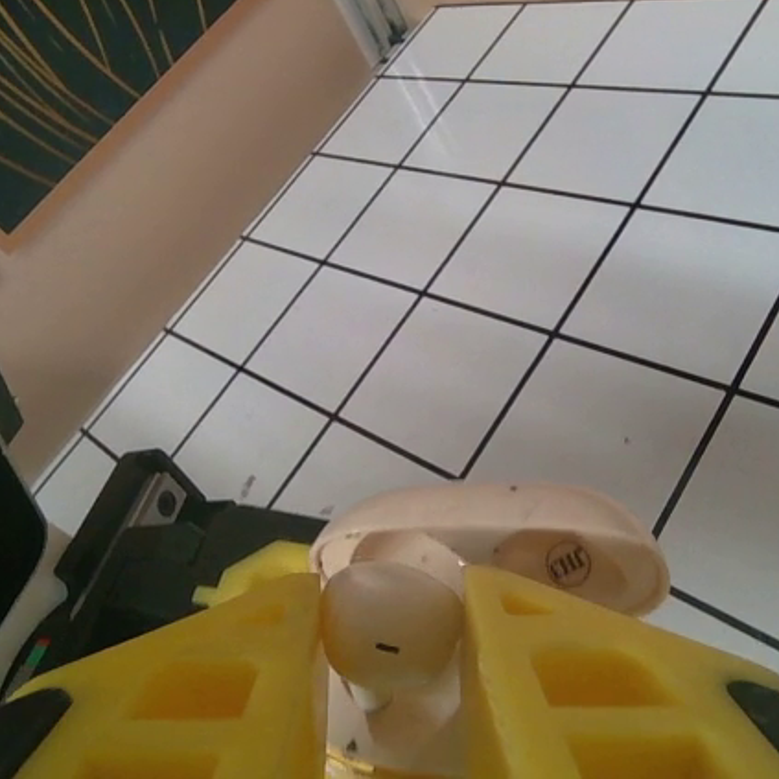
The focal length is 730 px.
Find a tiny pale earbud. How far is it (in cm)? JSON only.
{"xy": [395, 621], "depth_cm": 8.2}
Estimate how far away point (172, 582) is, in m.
0.134
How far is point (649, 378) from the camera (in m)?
0.369
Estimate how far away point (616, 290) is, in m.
0.409
